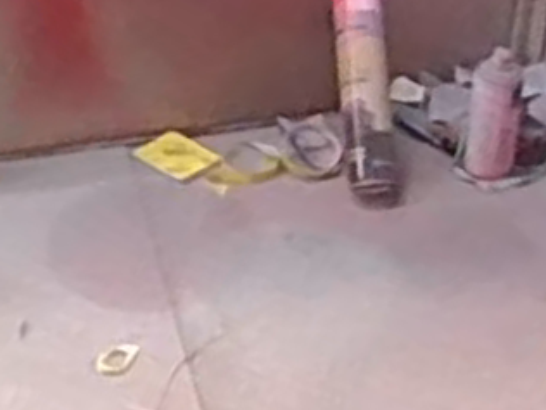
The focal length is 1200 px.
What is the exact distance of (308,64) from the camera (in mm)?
1612

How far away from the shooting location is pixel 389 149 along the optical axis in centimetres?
153.6

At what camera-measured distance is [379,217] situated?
147.1 centimetres

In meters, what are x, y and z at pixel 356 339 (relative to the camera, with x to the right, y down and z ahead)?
(0.091, 0.146, 1.319)

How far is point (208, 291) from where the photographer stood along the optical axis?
137.0 centimetres

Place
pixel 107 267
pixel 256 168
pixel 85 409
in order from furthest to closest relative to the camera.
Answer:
pixel 256 168 → pixel 107 267 → pixel 85 409

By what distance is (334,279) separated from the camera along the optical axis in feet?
4.55

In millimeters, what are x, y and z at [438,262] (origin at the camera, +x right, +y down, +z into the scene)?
(194, 67, 1420)

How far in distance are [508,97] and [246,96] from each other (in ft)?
1.17

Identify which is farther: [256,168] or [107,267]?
[256,168]

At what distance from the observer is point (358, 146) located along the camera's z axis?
150.4cm

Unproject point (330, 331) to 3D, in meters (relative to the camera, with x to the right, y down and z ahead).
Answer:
(0.063, 0.138, 1.326)

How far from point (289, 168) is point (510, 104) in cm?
29.2

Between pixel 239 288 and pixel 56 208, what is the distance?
268 millimetres

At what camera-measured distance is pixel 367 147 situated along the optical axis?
4.958 ft

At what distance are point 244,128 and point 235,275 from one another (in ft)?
0.99

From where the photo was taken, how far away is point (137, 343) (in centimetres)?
131.7

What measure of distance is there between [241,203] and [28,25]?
345mm

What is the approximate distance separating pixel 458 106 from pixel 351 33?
194 mm

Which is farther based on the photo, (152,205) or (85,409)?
(152,205)

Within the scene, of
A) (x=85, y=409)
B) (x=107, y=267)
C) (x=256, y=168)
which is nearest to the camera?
(x=85, y=409)

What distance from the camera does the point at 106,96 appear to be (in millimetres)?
1573

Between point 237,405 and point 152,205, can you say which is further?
point 152,205
